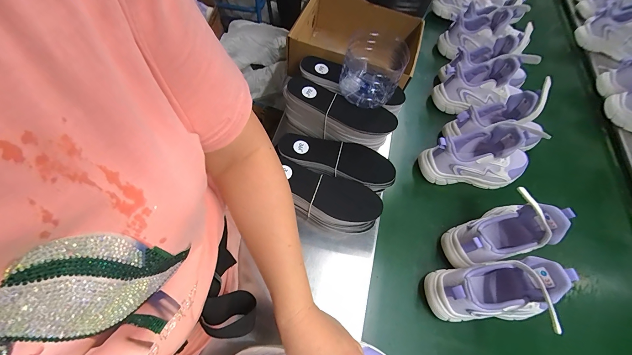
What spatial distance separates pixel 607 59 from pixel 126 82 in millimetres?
1212

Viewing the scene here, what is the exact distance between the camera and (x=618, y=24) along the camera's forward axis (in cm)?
76.0

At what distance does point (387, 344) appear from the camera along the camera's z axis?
1.387 feet

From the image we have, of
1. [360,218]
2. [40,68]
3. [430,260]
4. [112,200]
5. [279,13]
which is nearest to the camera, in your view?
[40,68]

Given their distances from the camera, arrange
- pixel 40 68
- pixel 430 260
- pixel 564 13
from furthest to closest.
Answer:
pixel 564 13
pixel 430 260
pixel 40 68

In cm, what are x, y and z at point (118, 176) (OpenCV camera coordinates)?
(-10.6, -0.1, 14.4)

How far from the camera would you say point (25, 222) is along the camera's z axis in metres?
0.12

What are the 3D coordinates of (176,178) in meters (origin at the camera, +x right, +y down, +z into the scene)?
(-0.089, 0.000, 0.171)

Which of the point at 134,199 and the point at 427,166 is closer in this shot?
the point at 134,199

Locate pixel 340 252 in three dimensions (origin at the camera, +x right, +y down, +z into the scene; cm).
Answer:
(4.3, 12.9, 46.0)

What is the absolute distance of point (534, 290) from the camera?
38.6cm

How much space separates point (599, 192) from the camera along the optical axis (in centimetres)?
62.0

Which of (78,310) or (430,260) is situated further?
(430,260)

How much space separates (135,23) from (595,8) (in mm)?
1257

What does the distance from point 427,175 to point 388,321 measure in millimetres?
293

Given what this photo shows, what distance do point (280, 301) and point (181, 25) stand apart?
246mm

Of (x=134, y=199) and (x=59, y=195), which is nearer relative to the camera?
(x=59, y=195)

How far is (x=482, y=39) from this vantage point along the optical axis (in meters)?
0.70

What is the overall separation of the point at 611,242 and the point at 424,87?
1.697 feet

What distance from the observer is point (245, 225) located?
0.28 metres

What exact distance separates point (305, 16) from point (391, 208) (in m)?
0.48

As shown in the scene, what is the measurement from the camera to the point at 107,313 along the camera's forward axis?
6.16 inches

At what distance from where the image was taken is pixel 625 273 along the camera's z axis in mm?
510
